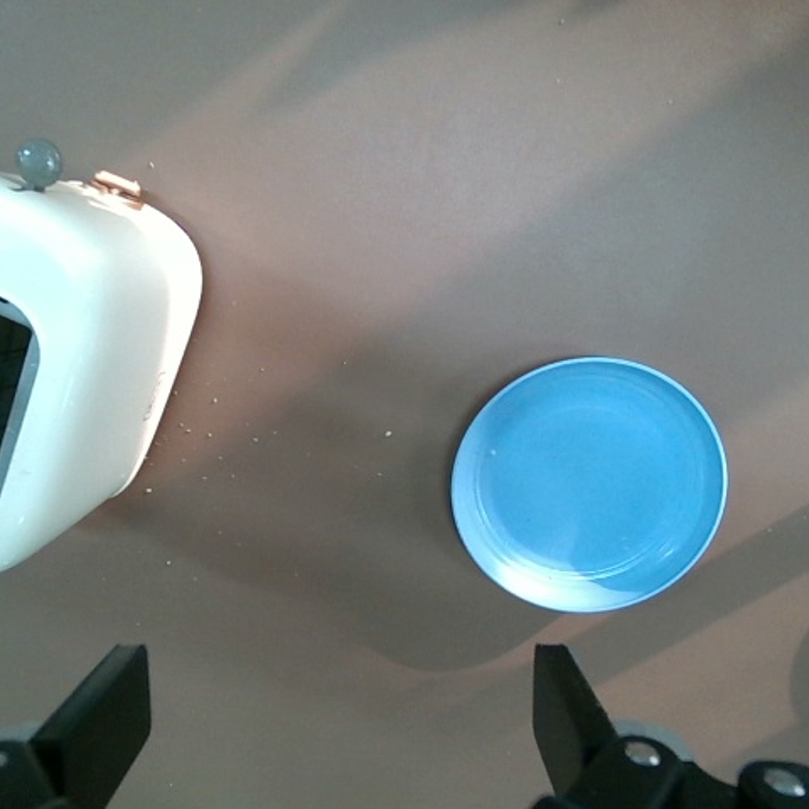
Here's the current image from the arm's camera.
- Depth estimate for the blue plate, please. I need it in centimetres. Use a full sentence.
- The z-distance from the camera to the blue plate is 49.8 cm.
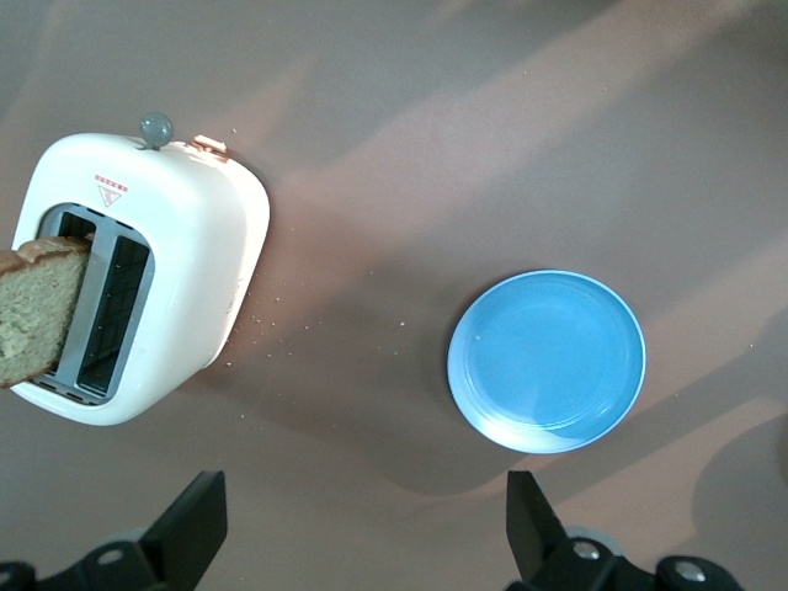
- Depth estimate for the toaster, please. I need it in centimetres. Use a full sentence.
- The z-distance from the camera to the toaster is 33.0 cm.
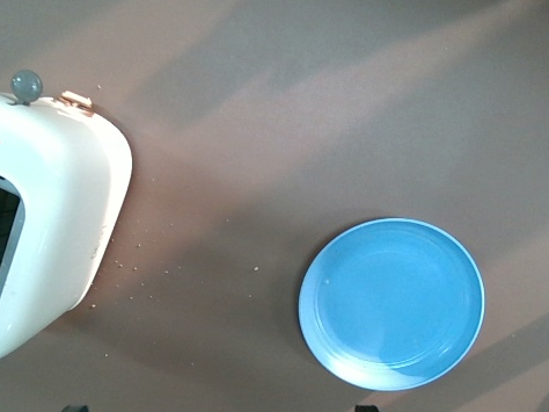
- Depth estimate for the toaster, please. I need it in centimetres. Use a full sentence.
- The z-distance from the camera to the toaster is 33.2 cm.
